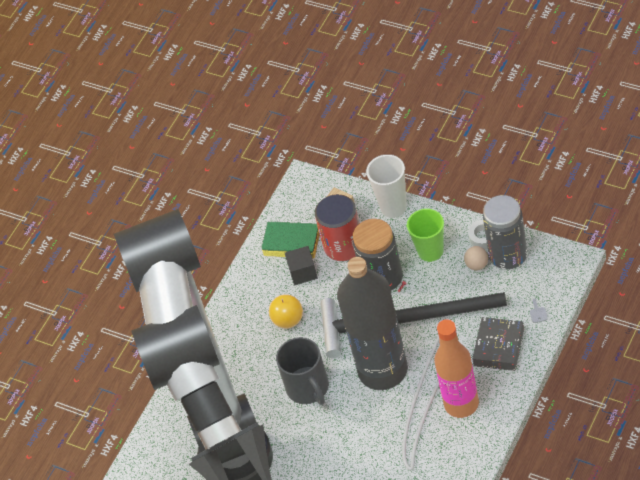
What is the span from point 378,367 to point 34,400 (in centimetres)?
152.1

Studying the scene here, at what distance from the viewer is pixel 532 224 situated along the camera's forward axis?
4.861 metres

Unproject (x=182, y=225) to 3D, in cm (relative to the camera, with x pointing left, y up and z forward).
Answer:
(20.3, 2.1, 304.9)

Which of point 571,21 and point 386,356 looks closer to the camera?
point 386,356

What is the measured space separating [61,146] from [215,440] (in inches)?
92.70

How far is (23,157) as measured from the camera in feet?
17.181

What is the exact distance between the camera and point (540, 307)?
3584 millimetres

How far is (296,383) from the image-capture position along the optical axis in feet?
11.466

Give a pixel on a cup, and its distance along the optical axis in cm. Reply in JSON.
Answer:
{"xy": [388, 184], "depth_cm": 365.9}

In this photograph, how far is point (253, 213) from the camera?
501.3 centimetres

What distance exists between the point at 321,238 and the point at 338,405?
325mm

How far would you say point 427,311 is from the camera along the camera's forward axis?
3.592 metres

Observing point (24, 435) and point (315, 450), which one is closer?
point (315, 450)

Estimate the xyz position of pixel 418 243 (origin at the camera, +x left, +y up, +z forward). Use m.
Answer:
(-0.173, -0.006, 3.633)

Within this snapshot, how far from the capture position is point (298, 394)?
3524 millimetres

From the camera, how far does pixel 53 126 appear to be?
5.283 m

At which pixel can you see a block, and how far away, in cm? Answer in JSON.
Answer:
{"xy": [301, 265], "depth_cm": 366.7}

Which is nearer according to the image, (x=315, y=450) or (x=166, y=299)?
(x=166, y=299)

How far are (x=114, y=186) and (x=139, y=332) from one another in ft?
7.058
